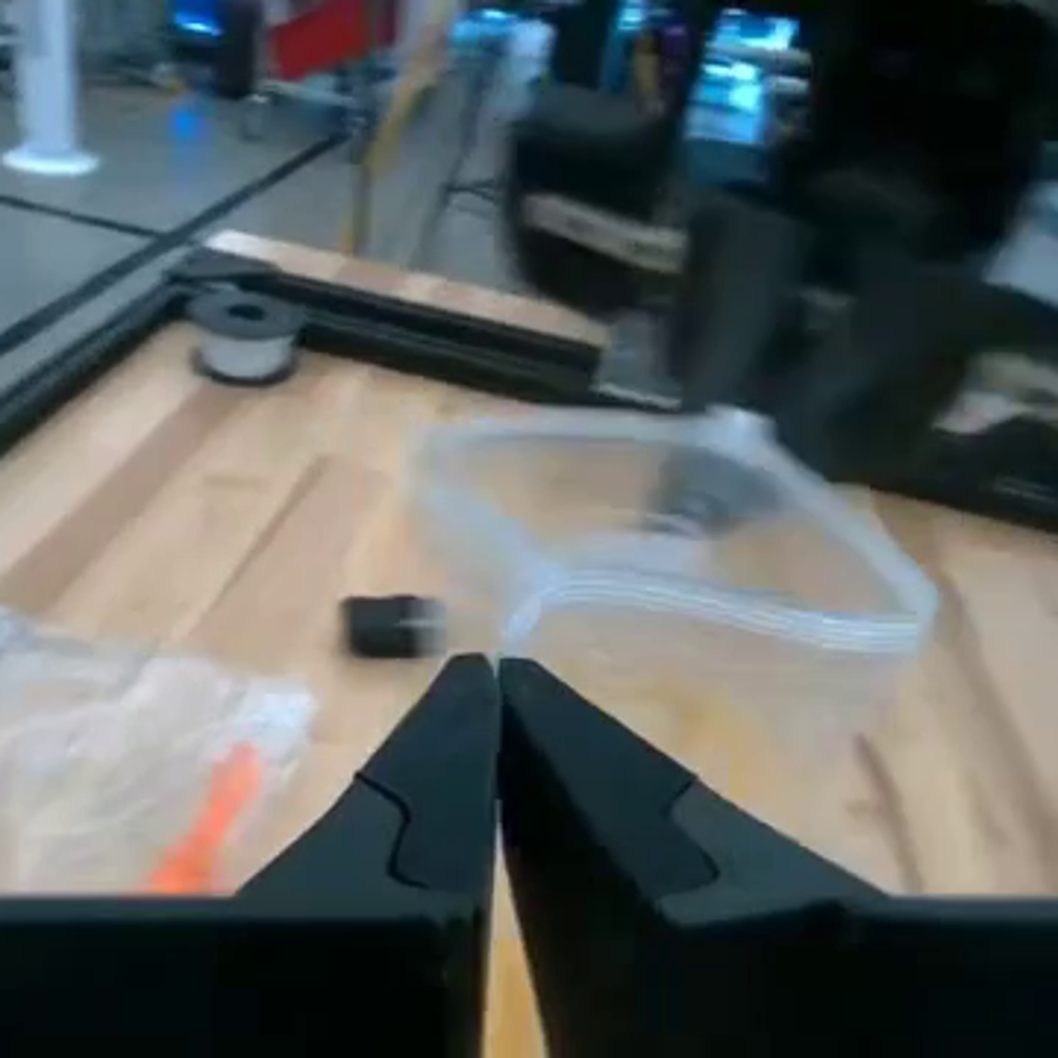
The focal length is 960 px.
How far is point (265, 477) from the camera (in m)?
0.49
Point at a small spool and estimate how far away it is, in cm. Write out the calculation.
Location: (245, 342)
Edges: (201, 337), (295, 337)
Span in pixels = 295 - 201 = 94 px
Real span ≈ 5.6 cm
Depth = focal length · real span / span in pixels = 960 · 5.6 / 94 = 57.2 cm
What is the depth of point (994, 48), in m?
0.19
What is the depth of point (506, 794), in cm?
8.8
